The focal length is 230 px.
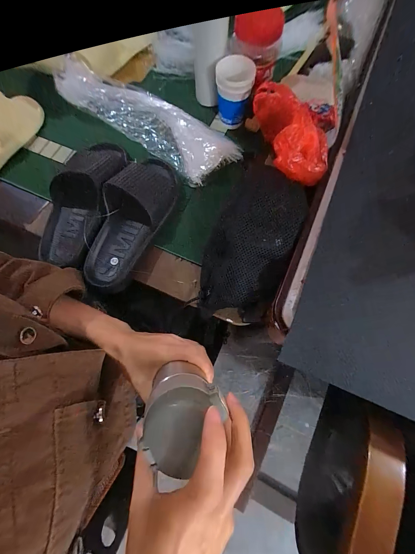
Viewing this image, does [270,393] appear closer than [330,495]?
No

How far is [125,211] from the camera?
41.4 cm

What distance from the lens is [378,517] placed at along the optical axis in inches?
13.64

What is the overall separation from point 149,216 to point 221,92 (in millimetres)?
349

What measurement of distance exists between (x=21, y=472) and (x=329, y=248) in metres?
0.403

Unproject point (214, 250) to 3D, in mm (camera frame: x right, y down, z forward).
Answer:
(13, -46, 416)

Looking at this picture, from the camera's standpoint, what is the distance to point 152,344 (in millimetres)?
296

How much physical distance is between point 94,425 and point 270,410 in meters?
0.920

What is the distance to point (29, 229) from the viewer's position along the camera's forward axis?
0.446 m

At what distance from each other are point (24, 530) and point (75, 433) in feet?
0.195

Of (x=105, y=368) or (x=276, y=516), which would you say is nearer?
(x=105, y=368)

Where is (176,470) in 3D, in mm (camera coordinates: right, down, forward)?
(-23, 142, 171)

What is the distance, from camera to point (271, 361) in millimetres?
1025

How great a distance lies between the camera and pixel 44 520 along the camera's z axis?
0.525 ft

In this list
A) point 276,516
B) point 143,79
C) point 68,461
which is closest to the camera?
point 68,461

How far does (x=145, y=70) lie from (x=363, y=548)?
1.009 meters

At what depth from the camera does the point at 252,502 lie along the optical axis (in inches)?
35.07

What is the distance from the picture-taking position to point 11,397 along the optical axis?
0.584 ft

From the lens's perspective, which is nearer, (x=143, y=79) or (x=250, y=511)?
(x=143, y=79)

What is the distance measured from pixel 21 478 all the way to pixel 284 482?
3.395 feet

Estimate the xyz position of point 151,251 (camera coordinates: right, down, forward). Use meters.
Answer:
(-0.101, -0.045, 0.420)

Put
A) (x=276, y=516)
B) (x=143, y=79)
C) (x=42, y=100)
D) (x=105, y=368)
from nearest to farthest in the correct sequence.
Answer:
(x=105, y=368)
(x=42, y=100)
(x=143, y=79)
(x=276, y=516)

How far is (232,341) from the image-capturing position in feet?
3.477
